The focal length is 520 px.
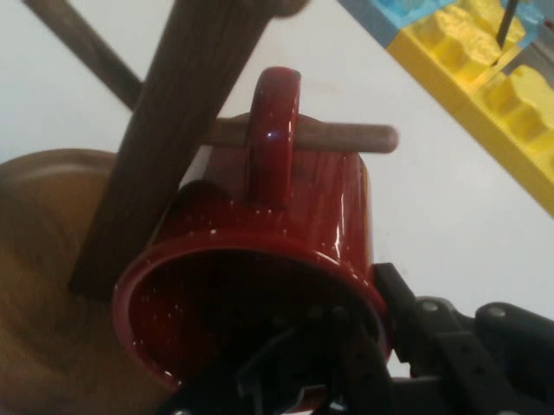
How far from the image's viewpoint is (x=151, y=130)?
16.6 centimetres

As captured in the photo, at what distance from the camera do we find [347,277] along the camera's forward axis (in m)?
0.15

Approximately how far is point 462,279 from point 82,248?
0.30 meters

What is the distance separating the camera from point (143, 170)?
18.0cm

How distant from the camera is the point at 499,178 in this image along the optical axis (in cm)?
52.7

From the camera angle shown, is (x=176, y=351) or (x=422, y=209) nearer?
(x=176, y=351)

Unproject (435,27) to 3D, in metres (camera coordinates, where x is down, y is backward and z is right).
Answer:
(-0.282, -0.827, 0.247)

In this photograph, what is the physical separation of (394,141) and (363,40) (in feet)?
1.35

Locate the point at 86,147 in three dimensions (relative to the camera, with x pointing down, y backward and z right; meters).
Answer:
(-0.036, -0.320, -0.116)

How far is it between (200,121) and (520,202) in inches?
17.67

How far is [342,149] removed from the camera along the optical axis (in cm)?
17.3

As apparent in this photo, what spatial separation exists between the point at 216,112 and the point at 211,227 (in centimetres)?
3.7

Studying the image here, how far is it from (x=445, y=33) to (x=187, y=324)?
0.75 meters

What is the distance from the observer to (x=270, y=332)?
0.440 ft

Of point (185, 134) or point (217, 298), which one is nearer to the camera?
point (185, 134)

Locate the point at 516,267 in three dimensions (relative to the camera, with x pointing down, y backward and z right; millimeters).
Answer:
(53, -462, 208)

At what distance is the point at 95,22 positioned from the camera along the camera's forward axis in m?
0.38

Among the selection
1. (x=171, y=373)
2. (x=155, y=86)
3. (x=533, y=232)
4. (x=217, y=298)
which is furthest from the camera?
(x=533, y=232)

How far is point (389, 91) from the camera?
520 mm

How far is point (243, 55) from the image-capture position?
14.1 centimetres

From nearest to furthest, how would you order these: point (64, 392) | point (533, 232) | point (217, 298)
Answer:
point (217, 298)
point (64, 392)
point (533, 232)

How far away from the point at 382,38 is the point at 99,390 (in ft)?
2.46

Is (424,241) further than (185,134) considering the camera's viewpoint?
Yes
